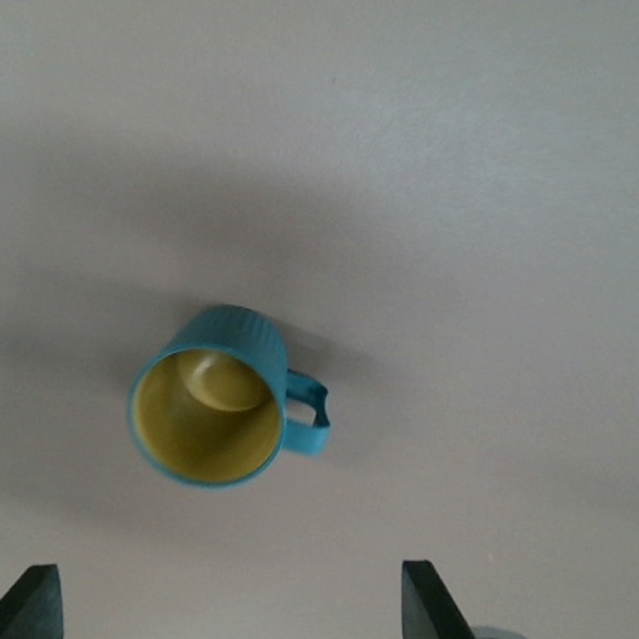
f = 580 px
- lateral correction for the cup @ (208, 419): Left by 28 mm.
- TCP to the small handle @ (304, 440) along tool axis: 181 mm.
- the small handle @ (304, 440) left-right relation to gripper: Right.
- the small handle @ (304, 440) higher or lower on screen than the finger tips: Higher.
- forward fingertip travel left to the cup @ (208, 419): 226 mm.
